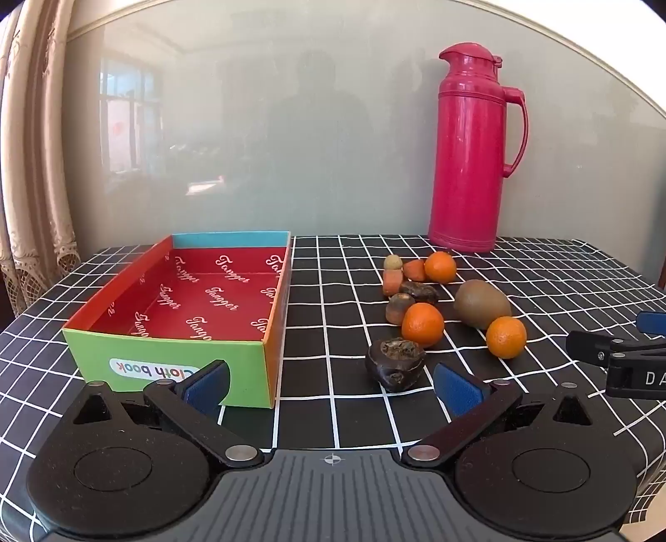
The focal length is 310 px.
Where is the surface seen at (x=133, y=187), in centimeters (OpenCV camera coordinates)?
(-42.0, -21.1, 53.3)

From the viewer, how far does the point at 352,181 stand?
1.892 feet

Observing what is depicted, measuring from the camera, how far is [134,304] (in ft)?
0.938

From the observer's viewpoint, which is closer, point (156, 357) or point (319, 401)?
point (156, 357)

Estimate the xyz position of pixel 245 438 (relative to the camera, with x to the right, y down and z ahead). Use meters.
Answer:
(-0.056, 0.098, 0.180)

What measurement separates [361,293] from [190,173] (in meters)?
0.427

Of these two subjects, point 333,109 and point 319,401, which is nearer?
point 319,401

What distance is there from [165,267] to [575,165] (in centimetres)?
91.9

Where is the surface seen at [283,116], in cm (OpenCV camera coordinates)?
(-9.2, -32.0, 51.3)

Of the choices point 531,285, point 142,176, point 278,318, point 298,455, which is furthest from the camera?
point 142,176

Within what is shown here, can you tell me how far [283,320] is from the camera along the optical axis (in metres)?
0.285

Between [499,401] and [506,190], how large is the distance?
672mm

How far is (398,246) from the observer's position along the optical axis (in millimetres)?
529

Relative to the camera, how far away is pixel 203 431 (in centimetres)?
6.6

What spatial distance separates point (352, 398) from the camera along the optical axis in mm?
217

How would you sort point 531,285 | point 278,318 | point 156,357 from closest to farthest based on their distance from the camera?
point 156,357 → point 278,318 → point 531,285

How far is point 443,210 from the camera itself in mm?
523

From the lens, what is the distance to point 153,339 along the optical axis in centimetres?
17.2

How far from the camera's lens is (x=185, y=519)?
38 mm

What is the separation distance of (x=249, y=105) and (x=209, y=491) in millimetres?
605

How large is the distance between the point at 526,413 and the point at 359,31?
0.645 metres

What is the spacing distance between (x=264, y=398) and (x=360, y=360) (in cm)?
9.4

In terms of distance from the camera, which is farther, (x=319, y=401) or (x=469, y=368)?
(x=469, y=368)
